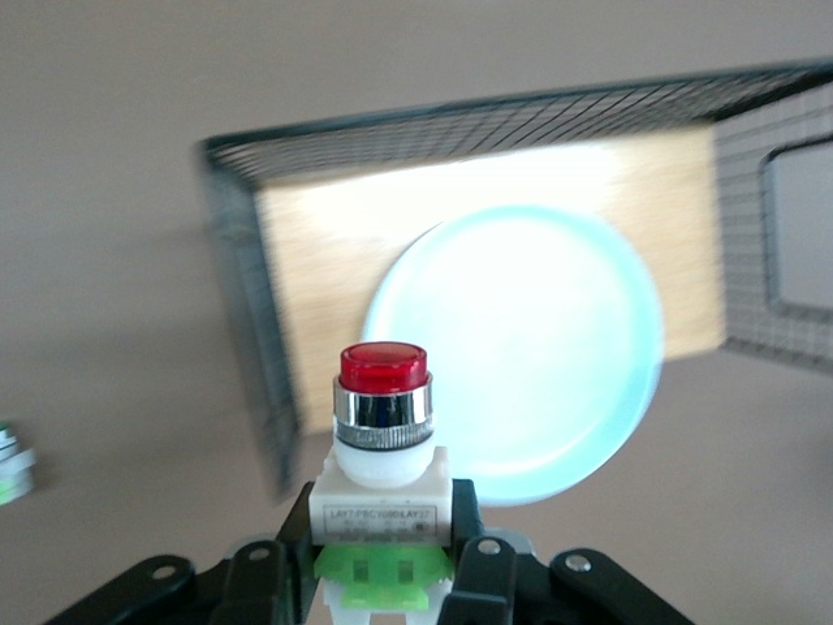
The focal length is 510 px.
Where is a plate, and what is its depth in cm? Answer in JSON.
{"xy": [530, 302], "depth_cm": 32.2}
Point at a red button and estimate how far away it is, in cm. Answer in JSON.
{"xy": [374, 367], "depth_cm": 13.2}
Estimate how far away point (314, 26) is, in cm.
42.8
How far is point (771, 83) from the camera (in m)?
0.259
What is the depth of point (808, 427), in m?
0.565
